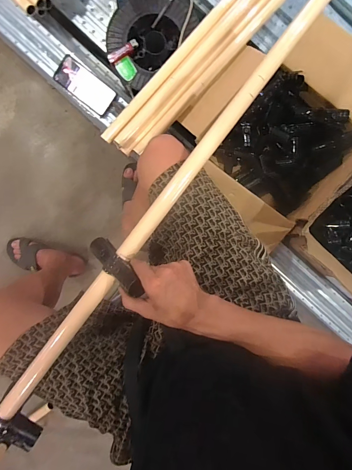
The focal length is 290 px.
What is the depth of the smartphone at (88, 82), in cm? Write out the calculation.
Edges: (58, 65), (110, 106)
Real span across the line of sight ~ 17.5 cm
Span in the image = sqrt((110 - 58)**2 + (106 - 65)**2) = 66 px
Depth = focal length * real span / span in the image = 290 * 17.5 / 66 = 76.9 cm
